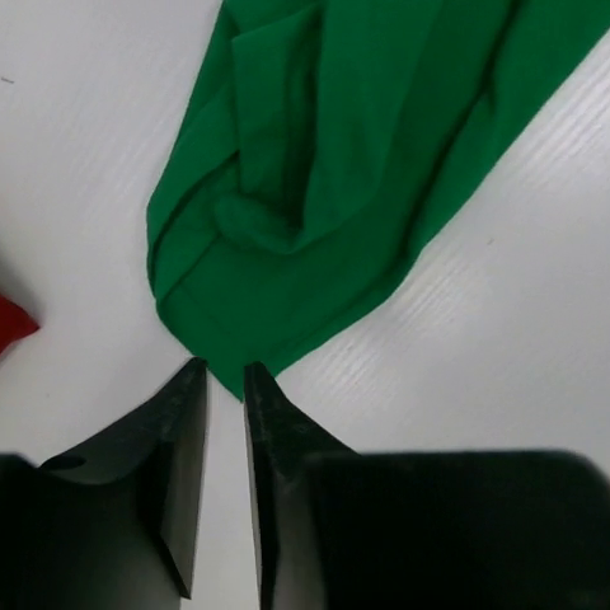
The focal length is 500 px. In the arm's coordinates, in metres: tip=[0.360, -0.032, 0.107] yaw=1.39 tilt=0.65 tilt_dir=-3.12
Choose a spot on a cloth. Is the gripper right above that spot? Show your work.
Cloth: at (346, 121)
Where the gripper would land: (259, 297)
Error right in the image ≈ 0.034 m
Error up in the image ≈ 0.073 m
Image right, in the arm's axes = (cos(yaw), sin(yaw)) = (cos(1.39), sin(1.39)) = (0.180, 0.984)
Image up, in the arm's axes = (-sin(yaw), cos(yaw)) = (-0.984, 0.180)
Move = error right × image right + error up × image up = 0.034 × (0.180, 0.984) + 0.073 × (-0.984, 0.180) = (-0.066, 0.047) m
Target = tip + move = (0.360, -0.032) + (-0.066, 0.047) = (0.294, 0.015) m
Length of the move = √((-0.066)² + 0.047²) = 0.081 m
Lined up (within 0.02 m)? 0.081 ≥ 0.02, so no
